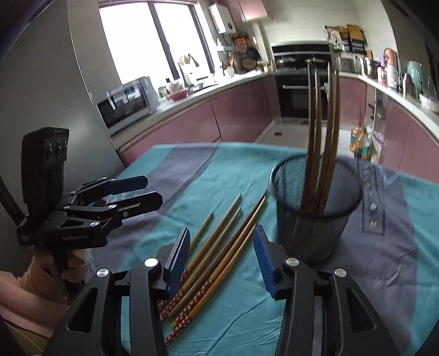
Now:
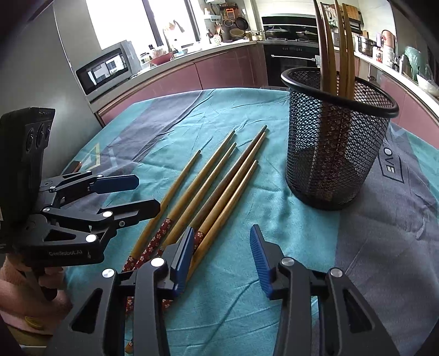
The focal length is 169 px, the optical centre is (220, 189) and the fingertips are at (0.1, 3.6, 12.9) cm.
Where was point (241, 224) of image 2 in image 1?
[239, 275]
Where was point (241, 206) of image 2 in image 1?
[241, 262]
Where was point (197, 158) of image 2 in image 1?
[211, 219]
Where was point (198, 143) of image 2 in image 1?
[212, 204]
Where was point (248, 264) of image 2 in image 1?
[242, 302]
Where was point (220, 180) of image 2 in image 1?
[227, 240]
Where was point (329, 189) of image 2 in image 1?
[309, 245]
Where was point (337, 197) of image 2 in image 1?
[315, 254]
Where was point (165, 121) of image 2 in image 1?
[184, 174]
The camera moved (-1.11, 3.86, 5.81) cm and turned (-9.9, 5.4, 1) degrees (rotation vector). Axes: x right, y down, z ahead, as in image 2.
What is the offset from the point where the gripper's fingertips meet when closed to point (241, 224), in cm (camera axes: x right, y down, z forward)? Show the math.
Match in image 1: (239, 275)
Lens distortion: too large to triangulate
Depth by eye ≈ 13.4 cm
Right of the camera = (x - centre x) × depth / focal length = (241 - 220) × 13.4 / 169 = 1.7 cm
Down from the camera = (y - centre y) × depth / focal length = (224 - 189) × 13.4 / 169 = 2.8 cm
From the fingertips = (right, down, depth) - fingertips = (1.7, 2.8, 13.4) - (0.1, 3.6, 12.9) = (1.6, -0.8, 0.5) cm
Between the fingers? maybe
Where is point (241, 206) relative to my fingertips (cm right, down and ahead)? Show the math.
Match in image 1: (241, 262)
Lens distortion: too large to triangulate
Depth by eye ≈ 14.5 cm
Right of the camera = (x - centre x) × depth / focal length = (241 - 220) × 14.5 / 169 = 1.8 cm
Down from the camera = (y - centre y) × depth / focal length = (206 - 189) × 14.5 / 169 = 1.5 cm
From the fingertips = (right, down, depth) - fingertips = (1.8, 1.5, 14.5) - (0.1, 3.6, 12.9) = (1.7, -2.1, 1.6) cm
Between the fingers? no
